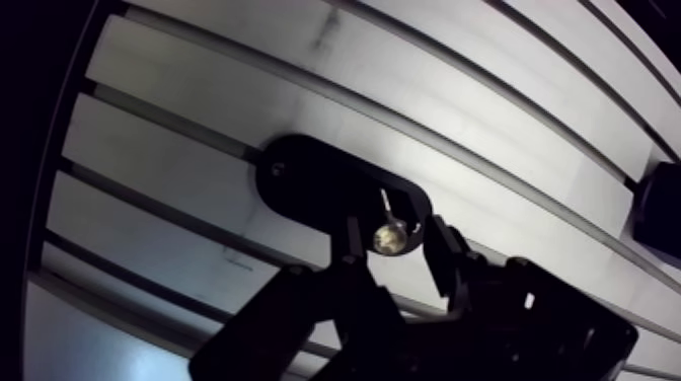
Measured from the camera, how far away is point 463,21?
207 mm

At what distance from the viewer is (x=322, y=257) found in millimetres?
226

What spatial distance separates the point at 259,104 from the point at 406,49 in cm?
8.9

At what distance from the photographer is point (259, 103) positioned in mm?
205

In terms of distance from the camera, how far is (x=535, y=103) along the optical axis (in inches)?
8.79

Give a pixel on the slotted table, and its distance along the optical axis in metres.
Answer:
(203, 122), 0.203 metres

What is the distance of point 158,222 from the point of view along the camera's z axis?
0.211m

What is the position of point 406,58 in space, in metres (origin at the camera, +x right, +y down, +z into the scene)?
(0.046, -0.077, 0.208)

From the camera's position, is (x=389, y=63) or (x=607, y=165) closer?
(x=389, y=63)

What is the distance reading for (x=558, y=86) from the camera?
0.221 metres

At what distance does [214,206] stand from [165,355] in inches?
3.97

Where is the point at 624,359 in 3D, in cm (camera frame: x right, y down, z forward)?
(9.1, 5.0, 8.4)

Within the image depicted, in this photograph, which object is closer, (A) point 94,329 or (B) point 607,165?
(A) point 94,329

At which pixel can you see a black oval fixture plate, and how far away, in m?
(303,177), 0.203 m

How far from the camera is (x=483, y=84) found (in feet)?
0.727

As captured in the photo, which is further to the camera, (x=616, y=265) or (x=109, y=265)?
(x=616, y=265)

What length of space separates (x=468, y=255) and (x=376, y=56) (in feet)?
0.407

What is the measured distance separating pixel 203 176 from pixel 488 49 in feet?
0.609

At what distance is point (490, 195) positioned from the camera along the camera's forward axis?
0.230 m

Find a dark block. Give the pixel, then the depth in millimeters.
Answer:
[660, 203], 229 millimeters
